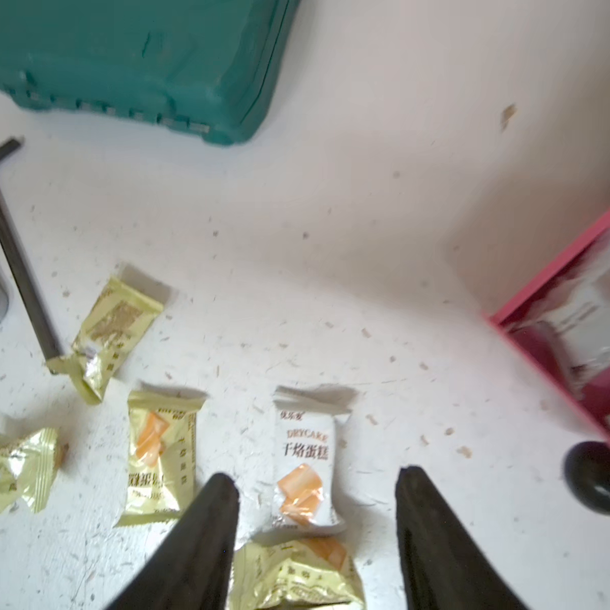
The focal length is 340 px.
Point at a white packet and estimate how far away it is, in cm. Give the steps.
Position in the image: (304, 454)
Edge pixels: (273, 462), (334, 463)
Apparent size = sqrt((334 - 273)^2 + (463 - 462)^2) = 61 px
True size ≈ 3.9 cm
Distance from the camera = focal length * true size / apparent size = 340 * 3.9 / 61 = 21.7 cm
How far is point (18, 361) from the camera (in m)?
0.266
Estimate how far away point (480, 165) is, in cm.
25.0
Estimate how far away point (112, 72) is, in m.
0.235
